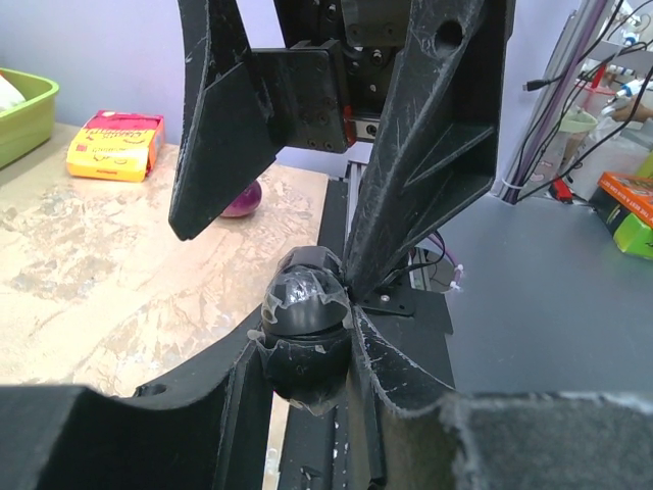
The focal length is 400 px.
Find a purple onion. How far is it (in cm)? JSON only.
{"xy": [248, 201], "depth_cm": 53.0}
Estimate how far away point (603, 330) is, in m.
0.484
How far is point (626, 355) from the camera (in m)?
0.454
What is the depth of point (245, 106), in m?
0.177
